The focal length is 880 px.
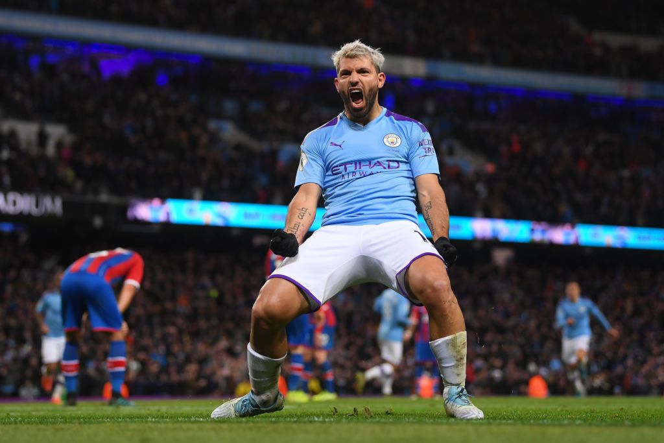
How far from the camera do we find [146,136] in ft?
88.9

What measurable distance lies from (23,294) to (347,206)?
58.9ft

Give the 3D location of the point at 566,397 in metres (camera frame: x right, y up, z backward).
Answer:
(4.73, -3.54, -17.66)

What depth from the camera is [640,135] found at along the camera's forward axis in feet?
125

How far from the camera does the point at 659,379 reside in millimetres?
25906

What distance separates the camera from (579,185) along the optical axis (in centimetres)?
3288

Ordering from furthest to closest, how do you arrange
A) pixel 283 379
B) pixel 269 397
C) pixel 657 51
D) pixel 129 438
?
1. pixel 657 51
2. pixel 283 379
3. pixel 269 397
4. pixel 129 438

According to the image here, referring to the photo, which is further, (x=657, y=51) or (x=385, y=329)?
(x=657, y=51)

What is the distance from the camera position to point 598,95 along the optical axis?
37312 mm

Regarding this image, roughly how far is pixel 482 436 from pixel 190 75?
31.0 metres

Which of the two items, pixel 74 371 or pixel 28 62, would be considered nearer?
pixel 74 371

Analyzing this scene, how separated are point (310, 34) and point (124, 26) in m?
6.97

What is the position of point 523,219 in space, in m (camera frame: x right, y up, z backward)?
(6.67, 0.07, -30.47)

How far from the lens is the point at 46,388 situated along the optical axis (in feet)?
61.4

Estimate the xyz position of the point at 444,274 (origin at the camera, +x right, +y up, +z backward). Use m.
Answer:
(0.68, -0.32, -5.33)

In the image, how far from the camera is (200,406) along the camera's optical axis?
11023 mm

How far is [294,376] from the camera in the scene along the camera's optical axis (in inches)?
525

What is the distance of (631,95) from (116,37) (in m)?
21.3

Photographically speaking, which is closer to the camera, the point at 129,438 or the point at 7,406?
the point at 129,438

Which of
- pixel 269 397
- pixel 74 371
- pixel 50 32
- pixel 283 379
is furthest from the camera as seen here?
pixel 50 32

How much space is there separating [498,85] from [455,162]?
14.3ft

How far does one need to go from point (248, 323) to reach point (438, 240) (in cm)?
1971

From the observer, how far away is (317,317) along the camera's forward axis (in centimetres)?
1455
